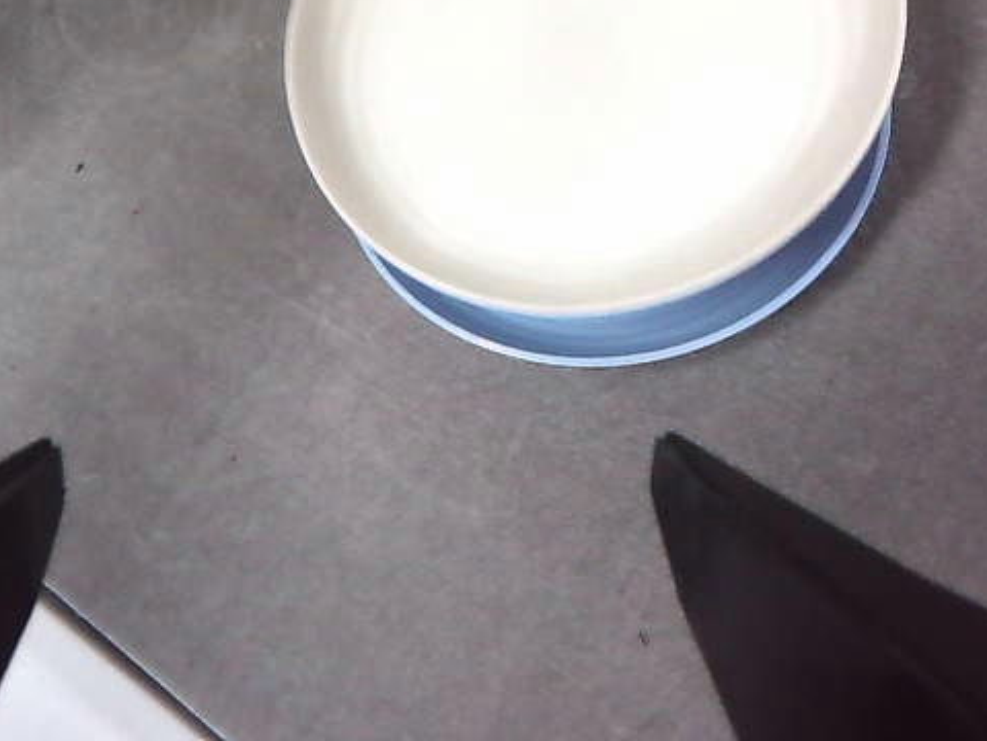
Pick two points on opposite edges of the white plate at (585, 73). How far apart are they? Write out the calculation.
Physical size ≈ 20.7 cm
Edges: (286, 34), (903, 34)
Size in the image = 903 - 286 = 617 px
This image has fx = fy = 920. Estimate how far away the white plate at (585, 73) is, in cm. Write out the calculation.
Distance from the camera = focal length * physical size / size in the image = 920 * 20.7 / 617 = 30.9 cm
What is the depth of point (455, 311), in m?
0.342
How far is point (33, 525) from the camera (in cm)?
11.2
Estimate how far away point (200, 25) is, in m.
0.449
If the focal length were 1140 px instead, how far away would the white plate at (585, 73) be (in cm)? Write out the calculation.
Distance from the camera = focal length * physical size / size in the image = 1140 * 20.7 / 617 = 38.2 cm
